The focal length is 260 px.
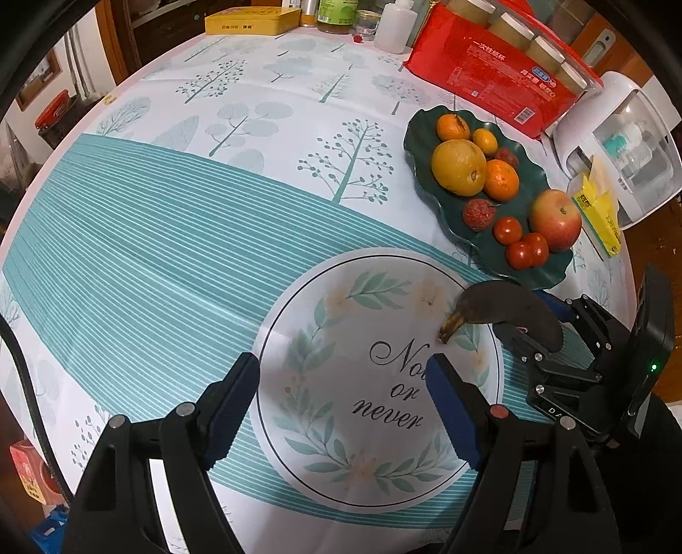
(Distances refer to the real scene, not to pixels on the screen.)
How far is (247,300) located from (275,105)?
0.218 meters

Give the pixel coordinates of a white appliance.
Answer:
[618, 145]

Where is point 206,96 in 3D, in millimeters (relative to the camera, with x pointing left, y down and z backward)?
(161, -233, -222)

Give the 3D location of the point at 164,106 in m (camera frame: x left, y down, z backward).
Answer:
(0.216, -0.226, -0.210)

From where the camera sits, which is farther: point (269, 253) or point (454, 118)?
point (454, 118)

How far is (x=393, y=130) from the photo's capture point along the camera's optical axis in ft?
0.808

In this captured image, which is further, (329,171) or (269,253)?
(329,171)

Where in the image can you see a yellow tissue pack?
(596, 213)

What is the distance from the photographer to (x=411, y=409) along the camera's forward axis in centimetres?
16.7

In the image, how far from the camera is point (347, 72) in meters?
0.277

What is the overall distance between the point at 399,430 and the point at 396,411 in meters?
0.015

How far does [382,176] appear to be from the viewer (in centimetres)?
22.1

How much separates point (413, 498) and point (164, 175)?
0.343 metres

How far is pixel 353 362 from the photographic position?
0.171 m

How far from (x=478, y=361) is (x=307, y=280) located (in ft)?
0.495

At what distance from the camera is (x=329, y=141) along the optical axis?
0.736 feet

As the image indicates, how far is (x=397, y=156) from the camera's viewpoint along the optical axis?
0.767 ft

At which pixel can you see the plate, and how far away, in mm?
(439, 202), 185 mm

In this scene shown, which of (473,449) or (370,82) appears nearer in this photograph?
(473,449)

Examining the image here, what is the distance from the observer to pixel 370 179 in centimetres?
21.8
